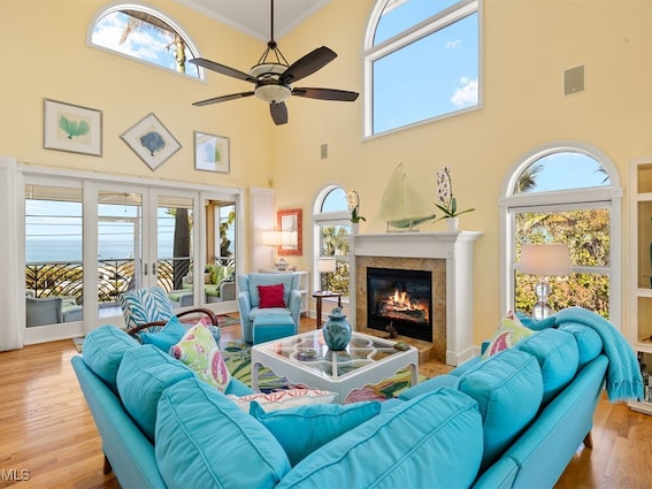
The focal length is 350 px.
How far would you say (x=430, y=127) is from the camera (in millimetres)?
4567

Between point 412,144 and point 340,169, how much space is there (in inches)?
51.6

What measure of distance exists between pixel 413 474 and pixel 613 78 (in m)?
4.04

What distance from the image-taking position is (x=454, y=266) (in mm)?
3906

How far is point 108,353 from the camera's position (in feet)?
4.96

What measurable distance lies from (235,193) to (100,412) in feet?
17.9

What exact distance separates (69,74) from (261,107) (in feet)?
10.2

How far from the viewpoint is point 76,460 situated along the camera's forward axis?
213 centimetres

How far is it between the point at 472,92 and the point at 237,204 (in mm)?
4232

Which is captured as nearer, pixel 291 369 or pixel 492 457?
pixel 492 457

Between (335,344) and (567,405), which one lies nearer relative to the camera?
(567,405)

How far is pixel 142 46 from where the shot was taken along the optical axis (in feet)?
18.0

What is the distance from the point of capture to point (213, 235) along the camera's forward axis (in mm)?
6351

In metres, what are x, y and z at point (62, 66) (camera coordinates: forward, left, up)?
(4.68, 3.57, 2.41)

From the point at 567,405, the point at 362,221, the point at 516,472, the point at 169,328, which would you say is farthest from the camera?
the point at 362,221

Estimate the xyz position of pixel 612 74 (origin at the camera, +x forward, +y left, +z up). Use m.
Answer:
(3.28, -2.62, 1.56)

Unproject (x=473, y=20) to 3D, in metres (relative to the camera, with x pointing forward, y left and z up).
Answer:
(4.29, -1.78, 2.71)

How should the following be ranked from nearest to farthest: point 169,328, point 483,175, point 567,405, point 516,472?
point 516,472
point 567,405
point 169,328
point 483,175

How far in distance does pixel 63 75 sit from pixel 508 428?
6.16 m

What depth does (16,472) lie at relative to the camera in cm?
202

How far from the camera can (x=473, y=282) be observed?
4184mm

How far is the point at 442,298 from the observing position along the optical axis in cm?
401
